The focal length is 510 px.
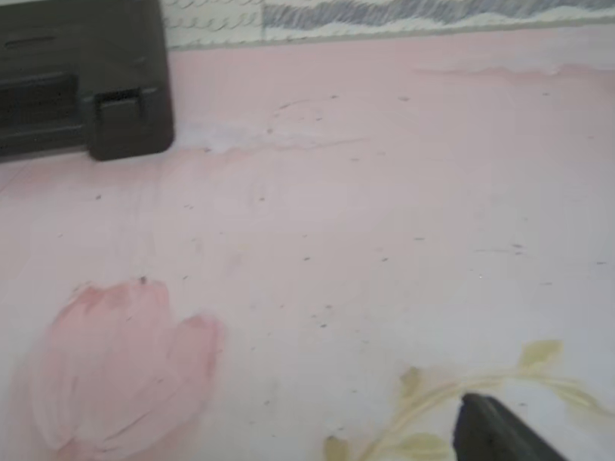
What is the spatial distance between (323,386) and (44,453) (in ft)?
0.481

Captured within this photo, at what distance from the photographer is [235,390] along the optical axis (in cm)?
28.6

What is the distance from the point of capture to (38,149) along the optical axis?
36.2 centimetres

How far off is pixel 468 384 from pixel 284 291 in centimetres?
10.7

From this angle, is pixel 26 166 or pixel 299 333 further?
pixel 26 166

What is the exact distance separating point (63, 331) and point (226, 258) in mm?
110

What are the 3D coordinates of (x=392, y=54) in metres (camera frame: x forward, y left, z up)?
(0.510, -0.082, 0.166)

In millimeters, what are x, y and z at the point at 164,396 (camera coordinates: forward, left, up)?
(280, 78, -82)

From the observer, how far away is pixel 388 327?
31.7 cm

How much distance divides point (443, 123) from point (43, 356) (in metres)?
0.341

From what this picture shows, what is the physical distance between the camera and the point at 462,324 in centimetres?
32.1

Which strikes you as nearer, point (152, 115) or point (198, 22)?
point (152, 115)

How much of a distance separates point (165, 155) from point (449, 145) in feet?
0.746

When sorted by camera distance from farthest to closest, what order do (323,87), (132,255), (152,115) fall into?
1. (323,87)
2. (152,115)
3. (132,255)

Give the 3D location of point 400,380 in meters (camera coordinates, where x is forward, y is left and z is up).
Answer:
(0.297, -0.045, -0.071)

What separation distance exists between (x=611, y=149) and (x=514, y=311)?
0.178m

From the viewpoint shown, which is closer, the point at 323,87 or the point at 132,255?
the point at 132,255

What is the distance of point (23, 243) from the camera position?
0.339 m

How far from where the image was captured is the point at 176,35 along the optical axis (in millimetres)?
529

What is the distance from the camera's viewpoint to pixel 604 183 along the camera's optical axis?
401 millimetres

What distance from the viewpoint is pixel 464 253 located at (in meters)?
0.355

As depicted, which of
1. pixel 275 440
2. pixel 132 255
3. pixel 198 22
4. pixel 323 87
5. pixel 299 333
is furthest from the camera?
pixel 198 22

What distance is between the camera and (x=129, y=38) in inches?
15.57
